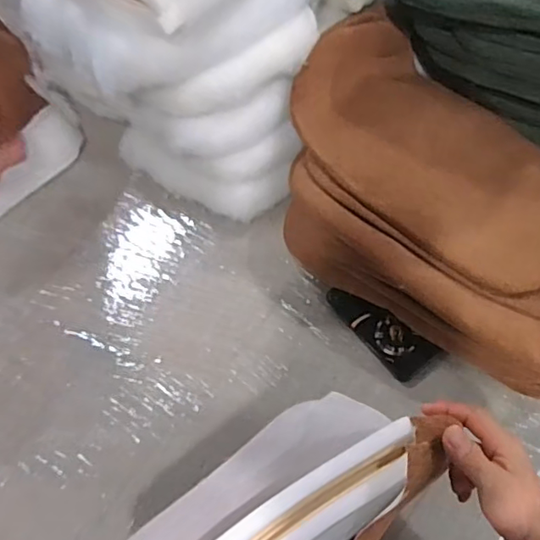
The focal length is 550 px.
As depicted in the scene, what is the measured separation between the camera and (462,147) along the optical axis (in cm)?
73.7

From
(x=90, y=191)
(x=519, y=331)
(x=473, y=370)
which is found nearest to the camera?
(x=519, y=331)

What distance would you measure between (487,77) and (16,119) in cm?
62.0

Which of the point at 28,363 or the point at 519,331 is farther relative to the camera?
the point at 28,363

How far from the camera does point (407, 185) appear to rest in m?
0.71

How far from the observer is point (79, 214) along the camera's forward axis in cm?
92.8

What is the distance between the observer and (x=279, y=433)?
474 mm

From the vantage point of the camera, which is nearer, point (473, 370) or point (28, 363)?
point (473, 370)

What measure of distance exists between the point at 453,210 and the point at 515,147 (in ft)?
0.48

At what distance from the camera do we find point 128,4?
0.64m

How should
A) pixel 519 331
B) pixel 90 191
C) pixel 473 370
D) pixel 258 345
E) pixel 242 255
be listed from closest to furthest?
pixel 519 331
pixel 473 370
pixel 258 345
pixel 242 255
pixel 90 191

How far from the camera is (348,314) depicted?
737 millimetres

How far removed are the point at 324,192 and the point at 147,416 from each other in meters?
0.36

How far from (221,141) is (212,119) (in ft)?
0.10

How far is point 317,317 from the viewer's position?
75.1 centimetres

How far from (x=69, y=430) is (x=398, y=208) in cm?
50.7

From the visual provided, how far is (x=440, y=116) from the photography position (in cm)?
77.6

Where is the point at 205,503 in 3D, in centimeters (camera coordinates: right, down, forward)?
(-5.3, 20.1, 46.2)

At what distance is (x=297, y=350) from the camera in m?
0.74

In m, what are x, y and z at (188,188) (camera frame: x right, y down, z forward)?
(-0.096, -0.098, 0.836)

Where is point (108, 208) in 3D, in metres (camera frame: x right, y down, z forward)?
(-0.220, -0.074, 0.930)

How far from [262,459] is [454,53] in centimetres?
55.3

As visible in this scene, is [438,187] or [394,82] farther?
[394,82]
